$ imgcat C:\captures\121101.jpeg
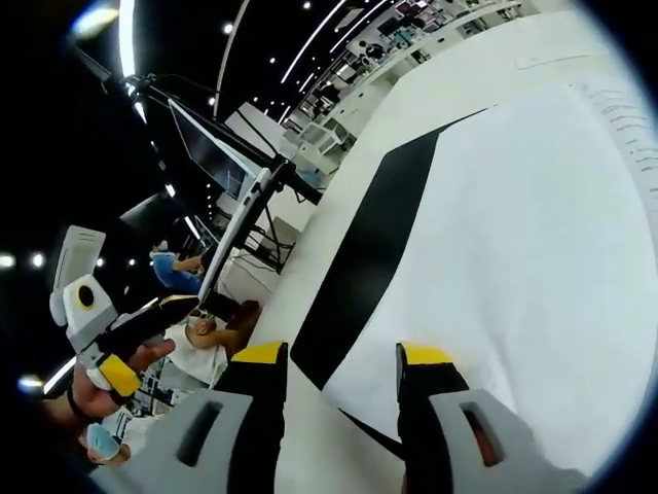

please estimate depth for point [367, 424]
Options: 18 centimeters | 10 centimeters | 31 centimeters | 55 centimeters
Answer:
10 centimeters
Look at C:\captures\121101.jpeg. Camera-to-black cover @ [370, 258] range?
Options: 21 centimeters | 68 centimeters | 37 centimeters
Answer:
21 centimeters
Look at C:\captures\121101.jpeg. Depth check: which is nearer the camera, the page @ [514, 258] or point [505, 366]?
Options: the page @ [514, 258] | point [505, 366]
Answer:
point [505, 366]
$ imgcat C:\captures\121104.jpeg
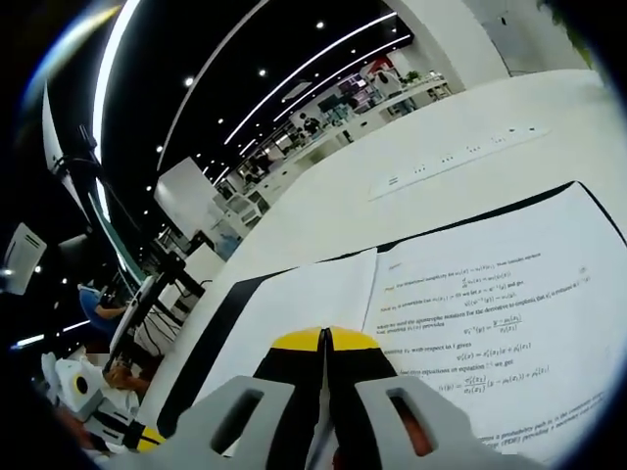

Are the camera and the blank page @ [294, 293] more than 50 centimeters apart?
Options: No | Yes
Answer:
No
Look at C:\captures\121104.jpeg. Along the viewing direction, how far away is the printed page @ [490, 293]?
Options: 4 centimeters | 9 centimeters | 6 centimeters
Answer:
9 centimeters
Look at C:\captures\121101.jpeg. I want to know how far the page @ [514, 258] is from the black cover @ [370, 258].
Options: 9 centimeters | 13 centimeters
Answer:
13 centimeters
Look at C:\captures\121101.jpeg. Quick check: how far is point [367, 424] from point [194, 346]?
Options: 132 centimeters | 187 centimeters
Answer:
132 centimeters
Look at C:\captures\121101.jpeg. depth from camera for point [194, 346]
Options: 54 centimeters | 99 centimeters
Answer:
99 centimeters
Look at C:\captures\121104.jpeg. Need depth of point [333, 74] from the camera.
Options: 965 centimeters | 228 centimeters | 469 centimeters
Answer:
469 centimeters
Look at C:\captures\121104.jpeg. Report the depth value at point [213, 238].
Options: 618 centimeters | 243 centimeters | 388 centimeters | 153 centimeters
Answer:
388 centimeters
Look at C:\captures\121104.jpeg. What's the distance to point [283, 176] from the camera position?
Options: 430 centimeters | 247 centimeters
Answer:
247 centimeters
